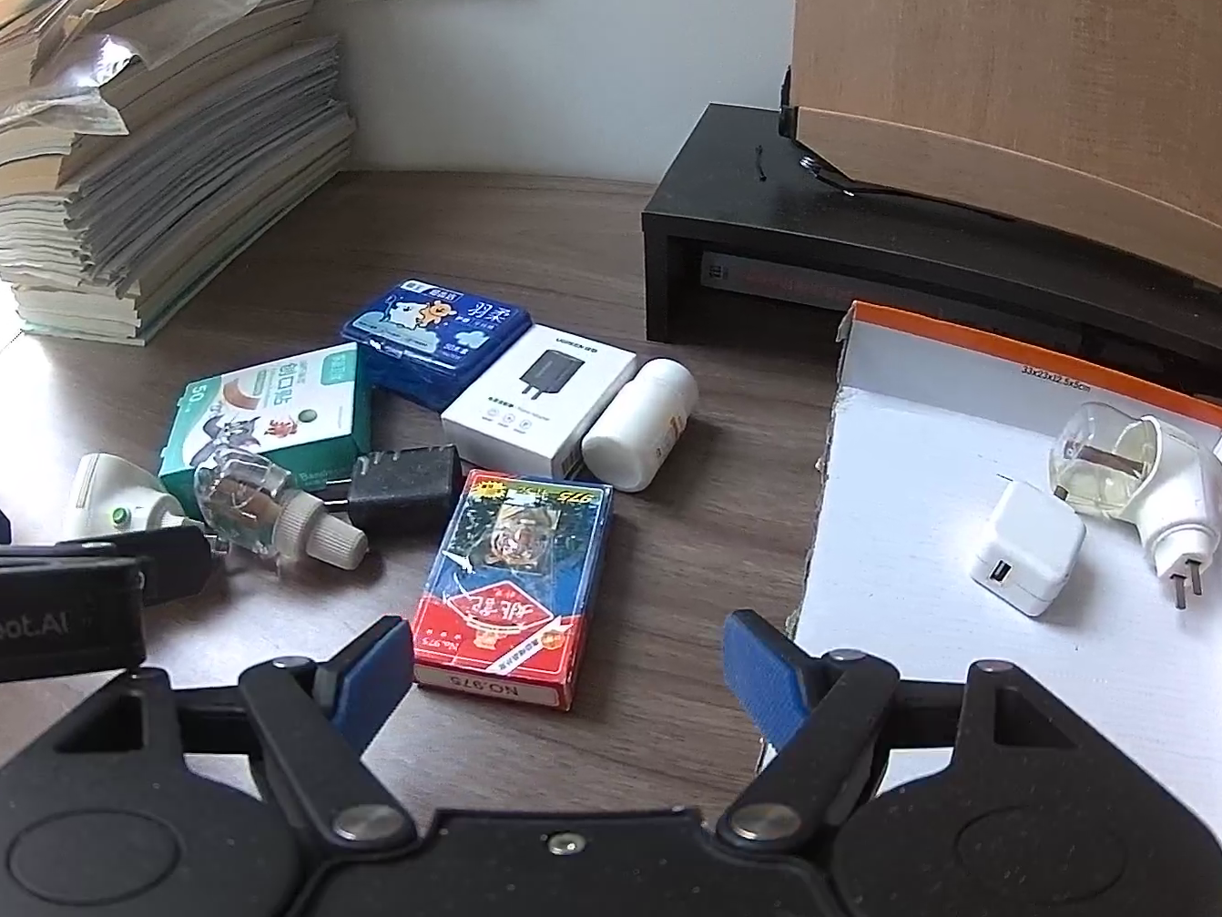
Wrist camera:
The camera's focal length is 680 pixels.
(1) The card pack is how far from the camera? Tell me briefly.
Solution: I'd say 23.6 centimeters.
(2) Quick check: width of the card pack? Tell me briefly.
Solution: I'd estimate 5.9 centimeters.
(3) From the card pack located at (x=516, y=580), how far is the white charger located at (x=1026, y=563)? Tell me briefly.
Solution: Close to 18.9 centimeters.
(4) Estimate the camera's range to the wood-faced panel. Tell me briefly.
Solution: 22.6 centimeters or so.
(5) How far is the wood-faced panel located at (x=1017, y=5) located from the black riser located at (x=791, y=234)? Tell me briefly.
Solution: ~18.9 centimeters
